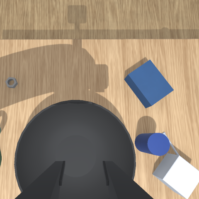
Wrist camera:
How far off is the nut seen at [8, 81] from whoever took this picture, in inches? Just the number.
15.6
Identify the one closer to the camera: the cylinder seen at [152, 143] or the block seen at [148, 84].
cylinder
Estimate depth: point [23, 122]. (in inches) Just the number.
15.4
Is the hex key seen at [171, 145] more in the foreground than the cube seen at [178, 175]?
No
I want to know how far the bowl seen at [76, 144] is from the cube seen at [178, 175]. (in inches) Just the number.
7.2
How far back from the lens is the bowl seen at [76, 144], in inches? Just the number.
15.3
